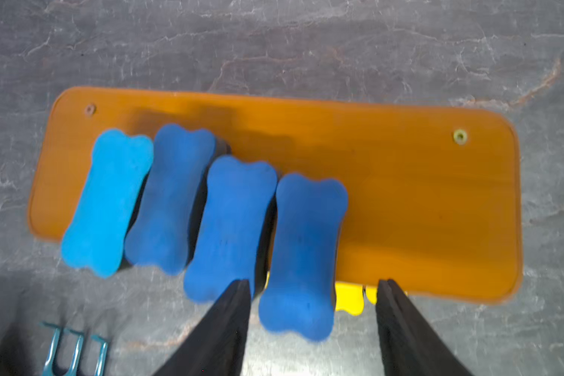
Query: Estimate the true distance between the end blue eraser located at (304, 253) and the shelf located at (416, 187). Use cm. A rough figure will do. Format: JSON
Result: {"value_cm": 7}
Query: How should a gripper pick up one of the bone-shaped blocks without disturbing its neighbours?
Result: Grip its narrow middle and lift straight up.
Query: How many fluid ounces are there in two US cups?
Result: There are 16 US fluid ounces in two US cups.
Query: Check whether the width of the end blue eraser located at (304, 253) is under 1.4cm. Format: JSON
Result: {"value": false}
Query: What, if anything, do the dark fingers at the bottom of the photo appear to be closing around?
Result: They are open around the lower end of the rightmost blue bone-shaped block, but don't clearly have hold of it.
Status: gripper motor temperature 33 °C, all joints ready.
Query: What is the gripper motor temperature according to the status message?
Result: The gripper motor temperature is 33 °C.
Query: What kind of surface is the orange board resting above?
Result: A grey, marble-like surface with pale veins.
